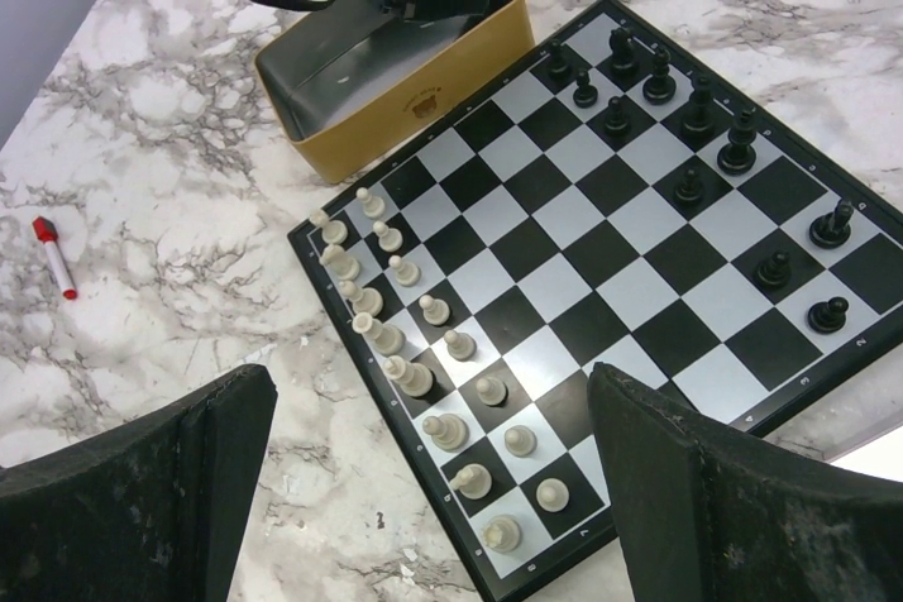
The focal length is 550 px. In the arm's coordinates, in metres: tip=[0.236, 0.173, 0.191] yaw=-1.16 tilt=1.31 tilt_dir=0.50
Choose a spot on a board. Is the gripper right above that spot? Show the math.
Board: pixel (587, 272)
Spot straight below the gripper: (535, 460)
Gap right in the picture ≈ 0.038 m
Gap up in the picture ≈ 0.101 m
Picture right, in the arm's axes = (cos(yaw), sin(yaw)) = (cos(-1.16), sin(-1.16)) = (0.399, -0.917)
Picture up, in the arm's axes = (-sin(yaw), cos(yaw)) = (0.917, 0.399)
Move = gap right × picture right + gap up × picture up = 0.038 × (0.399, -0.917) + 0.101 × (0.917, 0.399) = (0.108, 0.005) m
Goal = tip + move = (0.236, 0.173) + (0.108, 0.005) = (0.344, 0.178) m
Distance to move = √(0.108² + 0.005²) = 0.108 m
Lined up (within 0.02 m)? 0.108 ≥ 0.02, so no
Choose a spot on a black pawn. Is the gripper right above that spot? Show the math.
Black pawn: pixel (736, 158)
Spot straight below the gripper: (535, 460)
Gap right in the picture ≈ 0.124 m
Gap up in the picture ≈ 0.153 m
Picture right, in the arm's axes = (cos(yaw), sin(yaw)) = (cos(-1.16), sin(-1.16)) = (0.399, -0.917)
Picture up, in the arm's axes = (-sin(yaw), cos(yaw)) = (0.917, 0.399)
Move = gap right × picture right + gap up × picture up = 0.124 × (0.399, -0.917) + 0.153 × (0.917, 0.399) = (0.190, -0.053) m
Goal = tip + move = (0.236, 0.173) + (0.190, -0.053) = (0.426, 0.120) m
Distance to move = √(0.190² + (-0.053)²) = 0.197 m
Lined up (within 0.02 m)? 0.197 ≥ 0.02, so no
